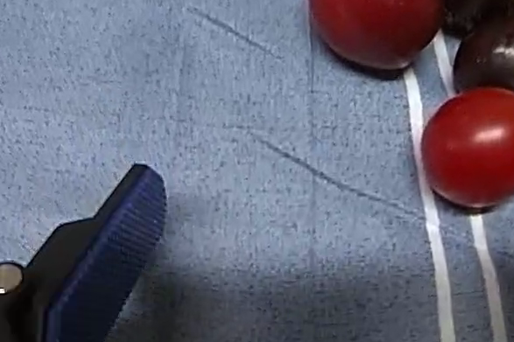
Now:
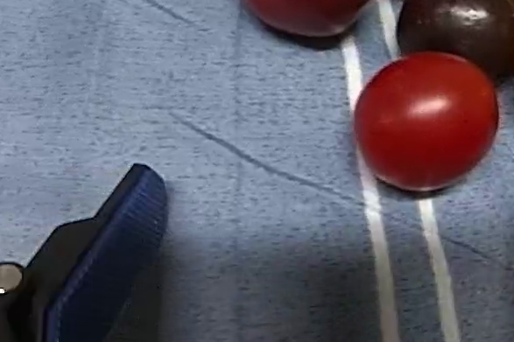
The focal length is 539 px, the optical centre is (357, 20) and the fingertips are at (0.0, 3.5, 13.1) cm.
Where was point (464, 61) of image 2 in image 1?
out of view
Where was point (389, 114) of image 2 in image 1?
[454, 140]
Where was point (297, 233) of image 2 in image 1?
[367, 243]
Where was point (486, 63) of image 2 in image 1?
out of view
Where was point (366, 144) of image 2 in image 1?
[431, 166]
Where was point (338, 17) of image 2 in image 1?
[405, 53]
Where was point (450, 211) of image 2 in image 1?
[497, 225]
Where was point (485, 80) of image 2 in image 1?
out of view
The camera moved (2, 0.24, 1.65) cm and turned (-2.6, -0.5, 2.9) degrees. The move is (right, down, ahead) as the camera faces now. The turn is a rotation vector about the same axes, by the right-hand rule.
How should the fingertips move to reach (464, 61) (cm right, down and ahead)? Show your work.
Same point in image 1: out of view, so can't triangulate
Estimated depth ≈ 11.6 cm
Right of the camera = (x − centre x) × depth ÷ focal length = (464 − 357) × 11.6 ÷ 539 = 2.3 cm
Down from the camera = (y − centre y) × depth ÷ focal length = (61 − 20) × 11.6 ÷ 539 = 0.9 cm
Offset = (right, down, depth) − fingertips = (2.3, 0.9, 11.6) − (0.0, 3.5, 13.1) = (2.3, -2.6, -1.5) cm
Between the fingers? no
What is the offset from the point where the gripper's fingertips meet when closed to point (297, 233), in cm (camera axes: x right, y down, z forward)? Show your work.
Same point in image 1: (367, 243)
Lens distortion: noticeable, but triangulation still works here
Corrected for the turn = (367, 243) rotated by (2.6, 0.5, -2.9) degrees = (382, 214)
Shift in x = 382 − 297 = 85 px
Pixels from centre = 382 − 357 = 25 px
Depth = (focal length × move right − pixels from centre × move ahead) ÷ shift = (539 × 2 − 25 × 1.65) ÷ 85 = (1078 − 41.25) ÷ 85 = 1036.75 ÷ 85 = 12.2 cm
Right of the camera ≈ -1.4 cm
Down from the camera ≈ 5.1 cm
Offset = (right, down, depth) − fingertips = (-1.4, 5.1, 12.2) − (0.0, 3.5, 13.1) = (-1.4, 1.6, -0.9) cm
Between the fingers? maybe
